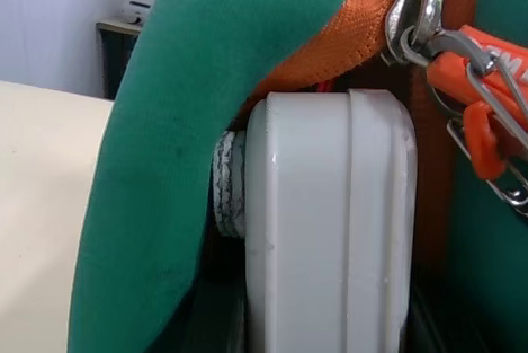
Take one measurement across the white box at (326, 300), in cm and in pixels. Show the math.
Actual span: about 2.6 cm
Edges: (248, 300), (408, 300)
Apparent span = 408 - 248 = 160 px
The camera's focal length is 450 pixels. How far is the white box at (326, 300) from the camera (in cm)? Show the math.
Distance = focal length * actual span / apparent span = 450 * 2.6 / 160 = 7.3 cm
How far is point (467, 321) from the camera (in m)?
0.068
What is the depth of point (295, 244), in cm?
7.0
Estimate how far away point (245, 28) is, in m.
0.065
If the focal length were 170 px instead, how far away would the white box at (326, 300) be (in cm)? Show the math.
Distance = focal length * actual span / apparent span = 170 * 2.6 / 160 = 2.8 cm
